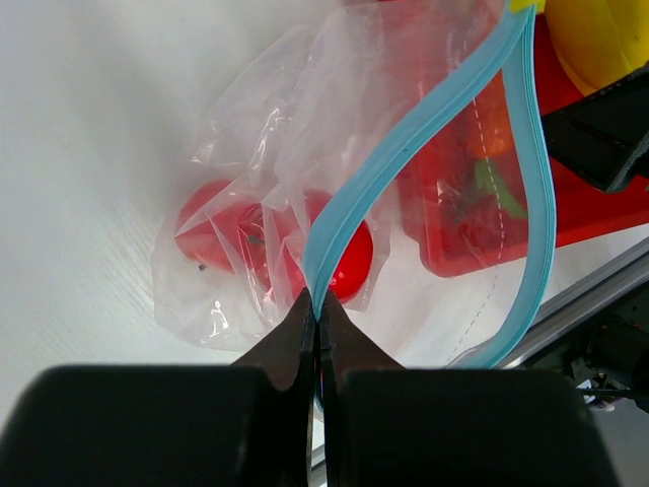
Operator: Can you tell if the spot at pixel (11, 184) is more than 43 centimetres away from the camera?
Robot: No
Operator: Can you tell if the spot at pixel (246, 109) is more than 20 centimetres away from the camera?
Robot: Yes
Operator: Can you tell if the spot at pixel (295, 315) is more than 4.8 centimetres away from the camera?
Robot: Yes
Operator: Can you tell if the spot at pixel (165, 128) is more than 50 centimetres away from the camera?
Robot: No
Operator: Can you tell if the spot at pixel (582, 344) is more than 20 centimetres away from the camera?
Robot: Yes
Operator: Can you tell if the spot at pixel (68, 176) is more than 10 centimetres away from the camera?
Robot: Yes
